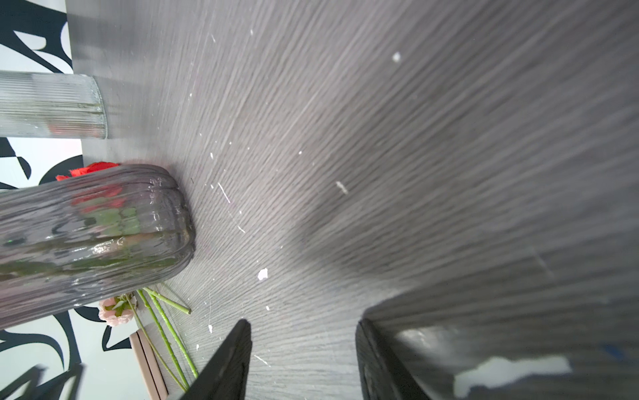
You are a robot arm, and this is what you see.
I want to know how far the dark smoky vase at (97, 235) is from the camera. No need to be exact. 15 cm, roughly.
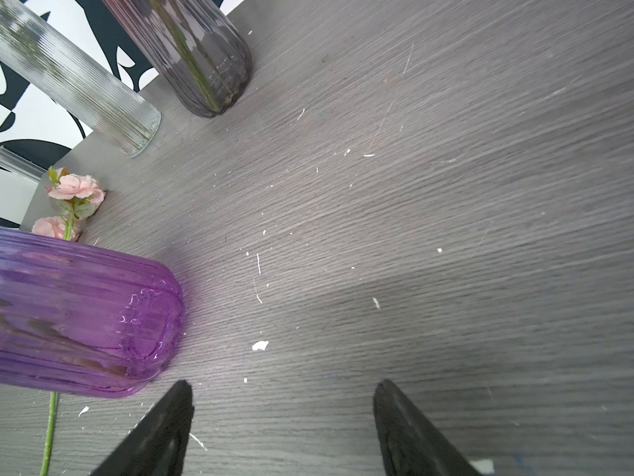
I want to know how far the spot at (447, 425) is from the camera. No need to be exact. 12 cm, roughly.
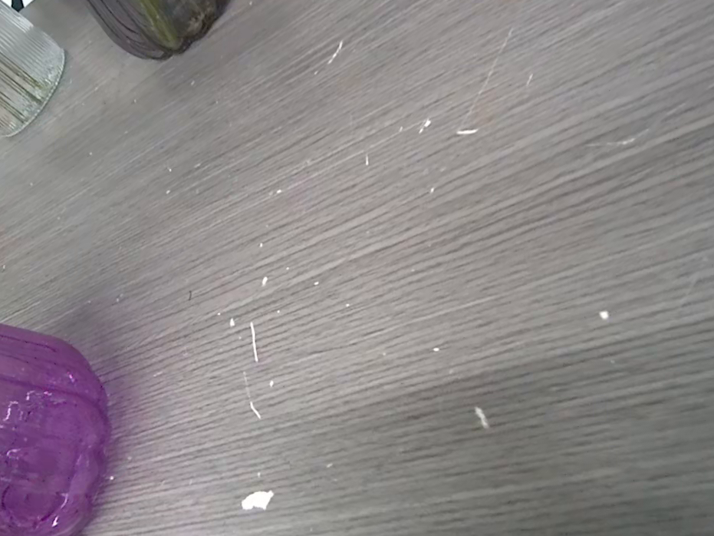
I want to know how far the spot at (377, 228) is from the camera. No need to be exact. 19 cm, roughly.
